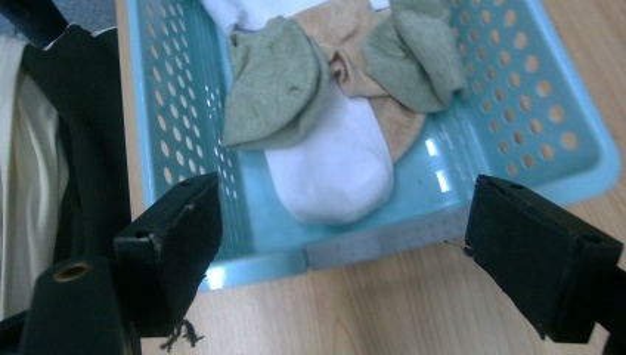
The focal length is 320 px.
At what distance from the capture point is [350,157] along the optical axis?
207mm

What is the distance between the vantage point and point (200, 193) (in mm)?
83

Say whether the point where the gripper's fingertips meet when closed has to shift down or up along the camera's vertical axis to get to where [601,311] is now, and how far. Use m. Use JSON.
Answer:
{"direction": "down", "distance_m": 0.019}

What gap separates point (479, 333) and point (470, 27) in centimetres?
19.8

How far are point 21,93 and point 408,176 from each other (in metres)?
0.311

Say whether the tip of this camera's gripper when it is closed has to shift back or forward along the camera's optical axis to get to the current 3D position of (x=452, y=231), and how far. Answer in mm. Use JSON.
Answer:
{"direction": "forward", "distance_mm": 24}

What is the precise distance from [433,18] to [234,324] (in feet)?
0.738

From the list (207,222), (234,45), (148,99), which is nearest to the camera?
(207,222)

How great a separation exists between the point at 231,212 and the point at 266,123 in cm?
6.8

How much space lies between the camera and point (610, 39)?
249 mm

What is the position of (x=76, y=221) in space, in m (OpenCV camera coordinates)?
(-0.185, 0.034, 0.249)

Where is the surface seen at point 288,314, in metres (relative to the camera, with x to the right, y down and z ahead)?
(-0.015, 0.087, 0.206)

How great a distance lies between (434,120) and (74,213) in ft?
0.938

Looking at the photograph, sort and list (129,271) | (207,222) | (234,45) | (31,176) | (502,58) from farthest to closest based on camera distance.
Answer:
1. (31,176)
2. (234,45)
3. (502,58)
4. (207,222)
5. (129,271)

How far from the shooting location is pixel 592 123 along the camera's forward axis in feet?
0.476

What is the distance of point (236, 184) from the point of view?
0.750ft

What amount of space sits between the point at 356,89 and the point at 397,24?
46 mm

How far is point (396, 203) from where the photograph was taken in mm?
219

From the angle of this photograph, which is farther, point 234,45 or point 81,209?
point 81,209

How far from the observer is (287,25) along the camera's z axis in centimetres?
20.3

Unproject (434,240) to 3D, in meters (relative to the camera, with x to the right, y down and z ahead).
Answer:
(0.052, 0.026, 0.136)

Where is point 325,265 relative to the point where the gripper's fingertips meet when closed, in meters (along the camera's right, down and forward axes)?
(-0.003, 0.028, 0.022)

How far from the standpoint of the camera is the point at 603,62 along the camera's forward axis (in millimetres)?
244

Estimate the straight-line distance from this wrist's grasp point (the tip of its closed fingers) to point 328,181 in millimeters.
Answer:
91

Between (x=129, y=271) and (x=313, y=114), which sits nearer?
(x=129, y=271)

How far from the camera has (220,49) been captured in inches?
10.15

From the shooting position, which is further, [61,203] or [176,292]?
[61,203]
